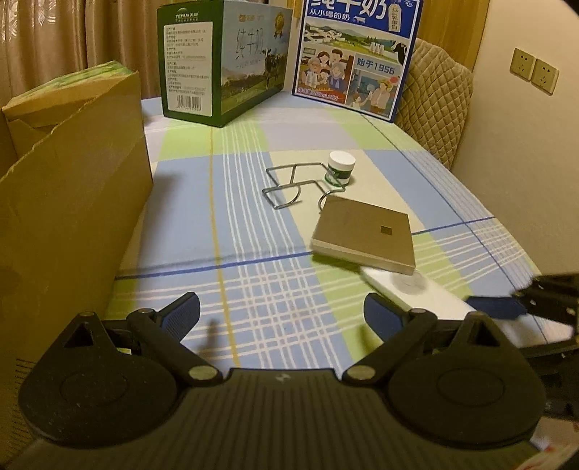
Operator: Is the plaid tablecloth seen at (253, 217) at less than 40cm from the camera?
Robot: Yes
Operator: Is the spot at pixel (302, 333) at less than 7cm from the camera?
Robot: No
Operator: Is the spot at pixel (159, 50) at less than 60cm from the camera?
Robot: Yes
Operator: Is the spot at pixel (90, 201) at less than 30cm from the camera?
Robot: Yes
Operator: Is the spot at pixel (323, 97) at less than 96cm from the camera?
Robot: Yes
